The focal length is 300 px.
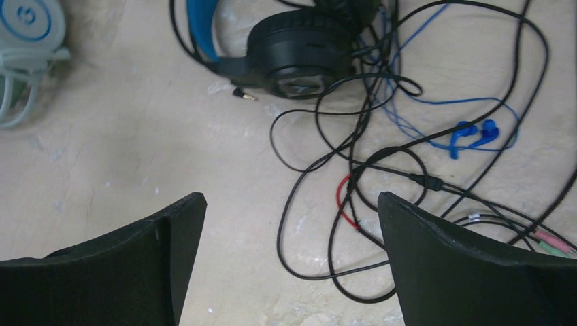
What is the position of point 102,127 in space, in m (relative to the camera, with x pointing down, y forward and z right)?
(-0.053, 0.383, -0.251)

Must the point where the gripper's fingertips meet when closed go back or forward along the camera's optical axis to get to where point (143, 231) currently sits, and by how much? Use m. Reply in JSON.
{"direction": "back", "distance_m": 0.057}

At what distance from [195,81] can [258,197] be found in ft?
0.529

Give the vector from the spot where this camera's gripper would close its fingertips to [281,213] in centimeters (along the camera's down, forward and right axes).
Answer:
(3.9, 20.0, -1.3)

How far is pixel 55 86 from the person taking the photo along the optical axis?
0.392m

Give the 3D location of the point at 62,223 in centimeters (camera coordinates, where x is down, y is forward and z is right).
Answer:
(7.6, 39.9, -31.6)

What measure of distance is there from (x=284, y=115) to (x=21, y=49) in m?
0.302

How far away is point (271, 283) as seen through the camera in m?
0.355

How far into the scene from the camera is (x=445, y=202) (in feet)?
1.047

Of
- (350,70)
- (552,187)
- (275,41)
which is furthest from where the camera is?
(552,187)

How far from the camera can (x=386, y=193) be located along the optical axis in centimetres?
14.4

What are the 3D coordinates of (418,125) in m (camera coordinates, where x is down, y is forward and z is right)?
(-0.046, 0.320, 0.134)

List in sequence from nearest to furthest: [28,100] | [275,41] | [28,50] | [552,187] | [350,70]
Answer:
[275,41]
[350,70]
[552,187]
[28,50]
[28,100]

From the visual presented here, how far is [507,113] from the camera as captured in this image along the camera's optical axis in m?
0.305

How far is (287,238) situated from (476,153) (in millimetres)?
227

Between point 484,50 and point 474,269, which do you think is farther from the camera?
point 484,50

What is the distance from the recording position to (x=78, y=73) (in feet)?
1.264

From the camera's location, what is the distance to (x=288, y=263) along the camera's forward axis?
35.1 cm

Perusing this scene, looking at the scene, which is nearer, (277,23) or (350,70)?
(277,23)

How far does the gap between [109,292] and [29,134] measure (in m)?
0.464

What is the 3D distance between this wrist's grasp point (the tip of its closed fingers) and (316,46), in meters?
0.150

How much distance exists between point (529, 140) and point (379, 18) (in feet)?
0.665

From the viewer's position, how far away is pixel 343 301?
0.342 meters

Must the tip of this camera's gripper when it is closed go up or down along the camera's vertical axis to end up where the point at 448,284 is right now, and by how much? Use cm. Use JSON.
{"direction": "down", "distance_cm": 1.8}

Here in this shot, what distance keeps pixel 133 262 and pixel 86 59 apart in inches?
16.22

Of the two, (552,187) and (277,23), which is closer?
(277,23)

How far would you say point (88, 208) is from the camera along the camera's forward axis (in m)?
0.392
